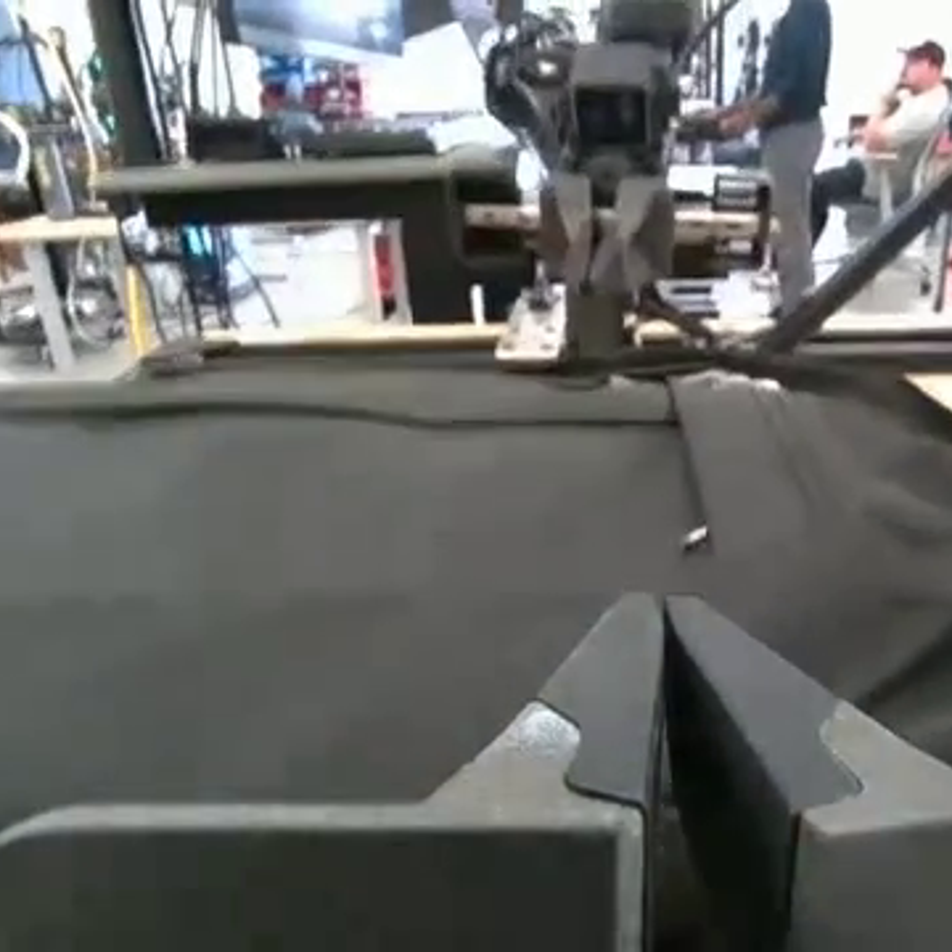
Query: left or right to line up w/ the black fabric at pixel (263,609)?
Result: left
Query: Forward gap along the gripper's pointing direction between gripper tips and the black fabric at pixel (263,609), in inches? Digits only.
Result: 2.6
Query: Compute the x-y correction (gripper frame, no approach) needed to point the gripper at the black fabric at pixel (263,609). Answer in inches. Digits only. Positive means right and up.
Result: (-3.1, -1.3)
